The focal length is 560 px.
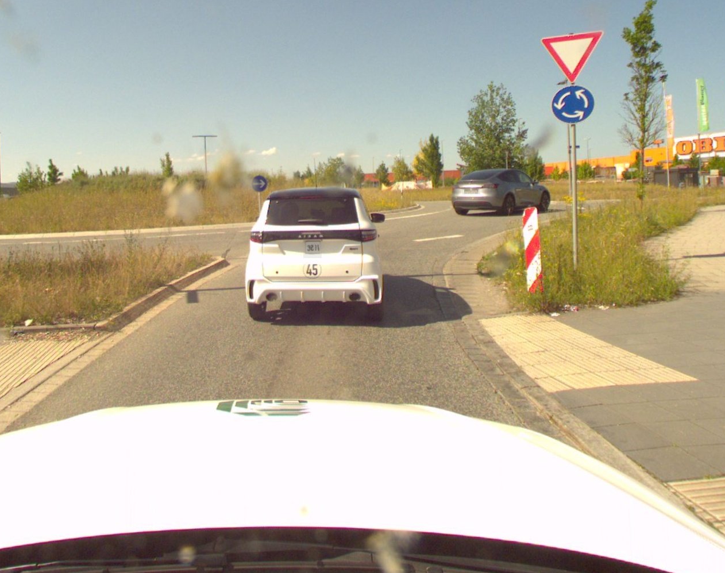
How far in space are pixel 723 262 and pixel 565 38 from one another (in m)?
3.97

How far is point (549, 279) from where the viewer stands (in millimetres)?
7396

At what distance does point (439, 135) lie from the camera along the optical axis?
212 feet

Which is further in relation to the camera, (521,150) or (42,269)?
(521,150)

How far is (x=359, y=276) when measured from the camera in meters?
6.04

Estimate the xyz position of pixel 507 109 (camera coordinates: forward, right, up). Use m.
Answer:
(56.18, 13.69, 17.24)

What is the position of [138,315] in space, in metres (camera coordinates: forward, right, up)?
(6.38, -2.68, -0.36)

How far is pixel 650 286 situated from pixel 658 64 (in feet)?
44.9

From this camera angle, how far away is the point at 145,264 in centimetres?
845

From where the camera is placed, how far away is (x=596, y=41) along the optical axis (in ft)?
28.6

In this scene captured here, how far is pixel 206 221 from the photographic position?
58.1 ft

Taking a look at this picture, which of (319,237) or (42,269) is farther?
(42,269)

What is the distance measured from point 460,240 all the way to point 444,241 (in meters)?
0.34

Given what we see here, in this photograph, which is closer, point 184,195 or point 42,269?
point 42,269

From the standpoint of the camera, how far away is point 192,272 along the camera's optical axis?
861 centimetres

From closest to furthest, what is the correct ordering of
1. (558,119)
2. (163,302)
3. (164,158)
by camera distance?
(163,302) → (558,119) → (164,158)

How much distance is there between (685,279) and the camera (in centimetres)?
752

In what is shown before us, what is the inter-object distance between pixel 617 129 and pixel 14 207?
22404 mm

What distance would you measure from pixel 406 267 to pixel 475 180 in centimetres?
1066

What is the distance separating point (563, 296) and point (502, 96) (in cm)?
5385

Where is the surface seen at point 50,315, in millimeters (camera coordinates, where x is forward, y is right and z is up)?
(5652, -3390, -344)

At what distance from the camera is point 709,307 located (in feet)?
22.0

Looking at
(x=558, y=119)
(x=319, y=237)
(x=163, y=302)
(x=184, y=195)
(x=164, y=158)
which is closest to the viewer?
(x=319, y=237)
